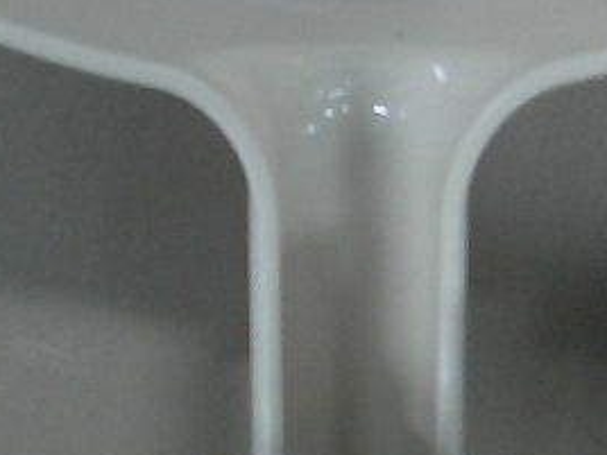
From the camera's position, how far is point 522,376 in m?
0.236

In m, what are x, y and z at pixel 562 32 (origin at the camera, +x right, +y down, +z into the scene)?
(0.039, -0.029, 0.163)

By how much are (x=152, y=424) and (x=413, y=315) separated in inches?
3.90

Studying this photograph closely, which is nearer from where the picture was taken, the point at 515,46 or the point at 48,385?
the point at 515,46

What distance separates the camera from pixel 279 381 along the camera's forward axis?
15.7cm

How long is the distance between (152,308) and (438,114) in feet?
0.323

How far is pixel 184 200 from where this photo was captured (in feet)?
0.759

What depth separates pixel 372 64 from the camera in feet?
0.531

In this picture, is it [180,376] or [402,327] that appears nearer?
[402,327]

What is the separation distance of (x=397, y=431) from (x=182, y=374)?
0.088 m

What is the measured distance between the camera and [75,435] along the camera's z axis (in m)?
0.238

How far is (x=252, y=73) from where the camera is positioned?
160 millimetres

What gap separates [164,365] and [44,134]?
0.057 metres

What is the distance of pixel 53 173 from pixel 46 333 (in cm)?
3.6

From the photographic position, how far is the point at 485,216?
232mm

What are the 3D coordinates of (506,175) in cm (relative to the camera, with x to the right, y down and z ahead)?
(4.4, -1.1, 23.1)

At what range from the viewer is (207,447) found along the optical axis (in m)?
0.238

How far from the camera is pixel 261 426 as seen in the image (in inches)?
6.11

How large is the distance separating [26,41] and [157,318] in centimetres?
9.5

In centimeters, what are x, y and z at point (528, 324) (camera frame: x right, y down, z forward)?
(5.0, 2.2, 23.4)

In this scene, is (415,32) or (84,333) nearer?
(415,32)
